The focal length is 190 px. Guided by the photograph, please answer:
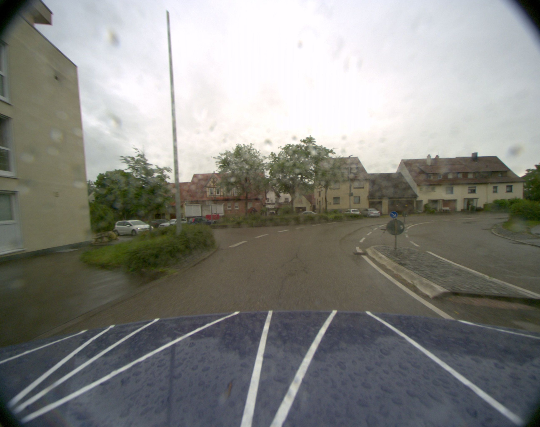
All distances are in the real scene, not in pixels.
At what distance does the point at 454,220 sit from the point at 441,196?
15454mm

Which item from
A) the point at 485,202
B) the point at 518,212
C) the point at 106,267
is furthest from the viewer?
the point at 485,202

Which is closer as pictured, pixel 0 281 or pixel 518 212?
pixel 0 281

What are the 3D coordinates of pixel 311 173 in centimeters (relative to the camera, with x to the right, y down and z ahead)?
(493, -517, 2320)

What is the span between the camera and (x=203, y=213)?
124ft

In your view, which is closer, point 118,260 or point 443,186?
point 118,260

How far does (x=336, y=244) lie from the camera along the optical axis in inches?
374

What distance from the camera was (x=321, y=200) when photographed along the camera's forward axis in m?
39.3

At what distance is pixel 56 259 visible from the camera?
28.5ft

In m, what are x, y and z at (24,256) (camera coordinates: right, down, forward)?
(-9.68, 1.59, 7.44)

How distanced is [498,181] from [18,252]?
190 ft

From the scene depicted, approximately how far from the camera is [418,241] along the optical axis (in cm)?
1058

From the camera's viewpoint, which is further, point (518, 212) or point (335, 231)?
point (518, 212)

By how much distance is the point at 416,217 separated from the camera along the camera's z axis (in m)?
27.4

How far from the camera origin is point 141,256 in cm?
520

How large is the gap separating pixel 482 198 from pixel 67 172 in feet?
180

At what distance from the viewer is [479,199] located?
3460 centimetres

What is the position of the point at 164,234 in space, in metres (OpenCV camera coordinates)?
(-5.94, 1.08, 10.57)

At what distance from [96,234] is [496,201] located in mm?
52280

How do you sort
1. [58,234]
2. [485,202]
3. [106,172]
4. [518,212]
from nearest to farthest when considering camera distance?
[58,234] → [518,212] → [485,202] → [106,172]

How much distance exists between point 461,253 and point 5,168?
18107 mm

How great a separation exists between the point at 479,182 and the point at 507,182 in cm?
509

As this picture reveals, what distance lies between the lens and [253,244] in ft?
32.2
